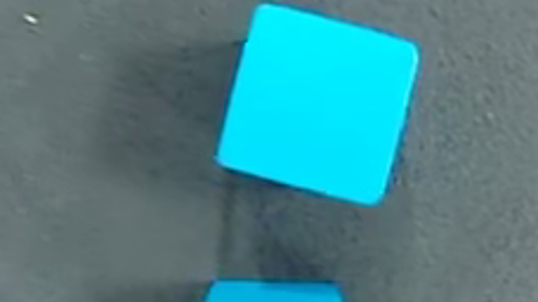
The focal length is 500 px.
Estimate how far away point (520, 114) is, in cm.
11.2
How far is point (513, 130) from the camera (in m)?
0.112
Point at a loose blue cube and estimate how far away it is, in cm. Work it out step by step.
Pixel: (317, 100)
Opposite edges: (235, 82), (404, 127)
Size in the image = sqrt((404 - 235)**2 + (127 - 82)**2) = 175 px
Real size ~ 3.0 cm
Distance from the camera = focal length * real size / size in the image = 500 * 3.0 / 175 = 8.6 cm
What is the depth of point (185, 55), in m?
0.116
